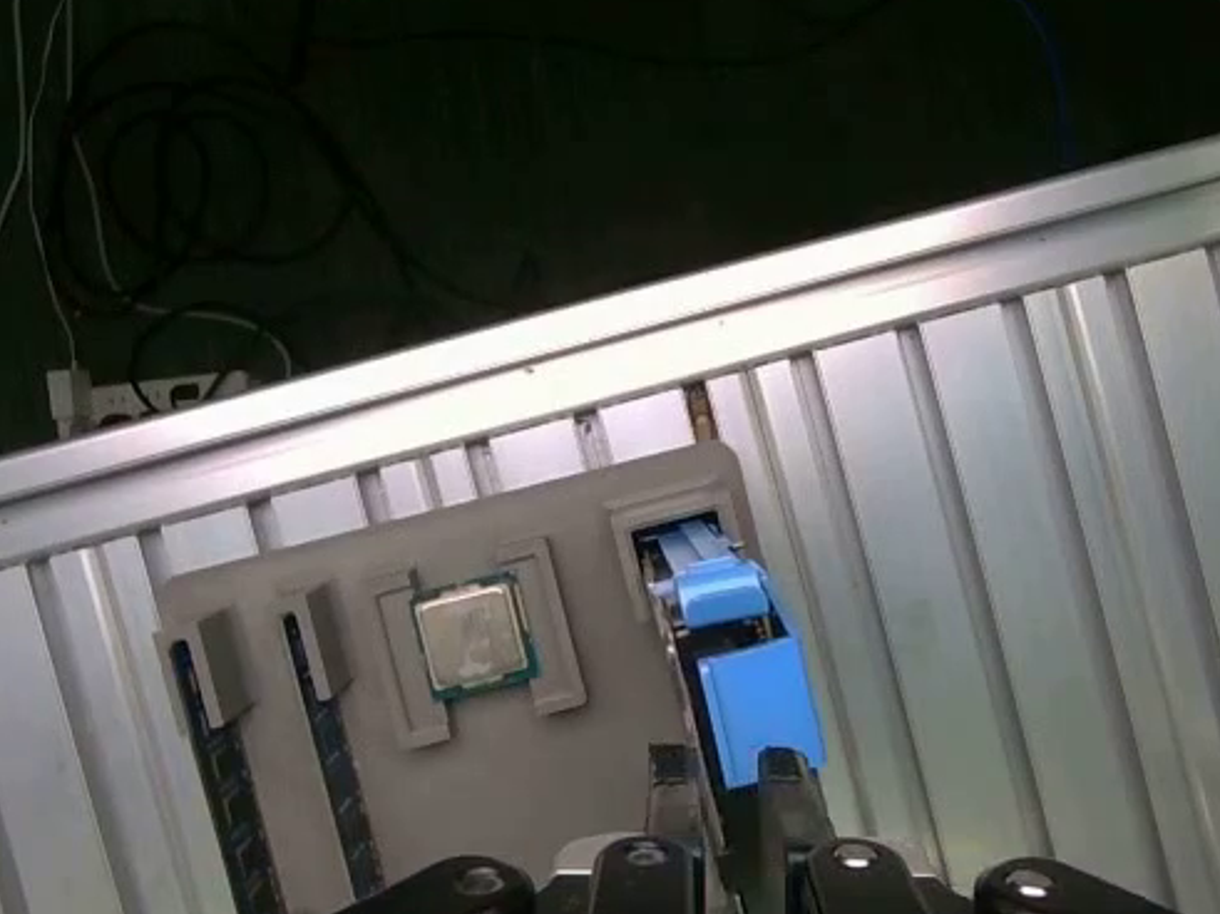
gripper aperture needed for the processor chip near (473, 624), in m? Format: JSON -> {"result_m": 0.034}
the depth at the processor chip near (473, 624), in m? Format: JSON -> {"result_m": 0.329}
